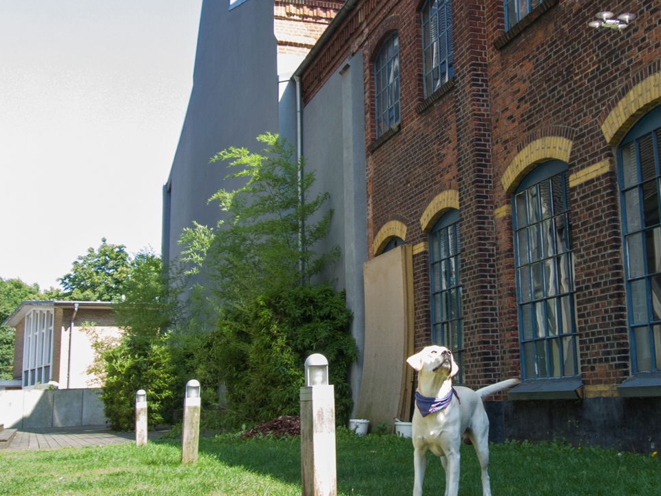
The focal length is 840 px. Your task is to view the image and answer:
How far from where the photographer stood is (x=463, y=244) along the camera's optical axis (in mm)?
12428

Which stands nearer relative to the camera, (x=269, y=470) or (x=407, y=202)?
(x=269, y=470)

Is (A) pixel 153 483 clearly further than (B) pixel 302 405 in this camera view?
Yes

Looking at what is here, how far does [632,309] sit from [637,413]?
1.17m

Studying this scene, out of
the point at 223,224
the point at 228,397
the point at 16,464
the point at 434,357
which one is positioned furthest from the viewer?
the point at 223,224

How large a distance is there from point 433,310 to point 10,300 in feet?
185

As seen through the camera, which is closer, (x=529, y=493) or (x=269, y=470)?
(x=529, y=493)

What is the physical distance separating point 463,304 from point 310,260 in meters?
6.45

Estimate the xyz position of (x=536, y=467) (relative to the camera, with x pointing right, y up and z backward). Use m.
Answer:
(1.98, -2.11, -8.02)

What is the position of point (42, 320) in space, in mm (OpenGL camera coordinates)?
(-15433, -3895, -45222)

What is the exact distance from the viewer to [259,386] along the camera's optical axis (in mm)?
16468

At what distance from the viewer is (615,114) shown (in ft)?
30.9

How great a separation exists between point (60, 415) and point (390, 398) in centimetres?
1951

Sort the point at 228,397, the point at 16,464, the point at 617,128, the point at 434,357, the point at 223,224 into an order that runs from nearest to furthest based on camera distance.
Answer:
1. the point at 434,357
2. the point at 617,128
3. the point at 16,464
4. the point at 228,397
5. the point at 223,224

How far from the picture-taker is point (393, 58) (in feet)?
52.6

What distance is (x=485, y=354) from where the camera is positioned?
465 inches

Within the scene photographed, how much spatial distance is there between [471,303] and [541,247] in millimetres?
1573

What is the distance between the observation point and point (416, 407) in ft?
18.8

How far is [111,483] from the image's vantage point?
800cm

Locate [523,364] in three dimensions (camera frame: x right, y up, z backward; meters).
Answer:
(2.63, -1.58, -11.37)

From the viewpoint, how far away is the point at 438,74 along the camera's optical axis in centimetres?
1414

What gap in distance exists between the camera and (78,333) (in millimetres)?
40343

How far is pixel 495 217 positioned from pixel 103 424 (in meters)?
21.5
